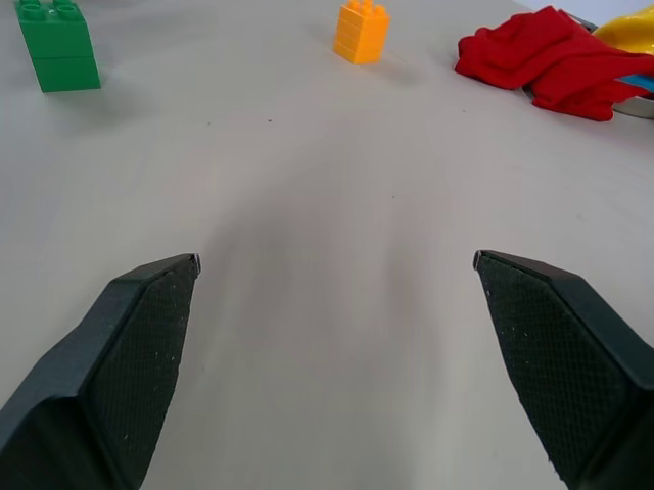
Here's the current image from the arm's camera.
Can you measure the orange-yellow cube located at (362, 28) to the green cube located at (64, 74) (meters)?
0.220 meters
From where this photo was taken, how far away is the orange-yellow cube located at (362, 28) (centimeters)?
32.5 centimeters
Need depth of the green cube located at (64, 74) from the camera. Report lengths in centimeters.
22.1 centimeters
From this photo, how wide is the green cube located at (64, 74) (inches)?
0.7 inches
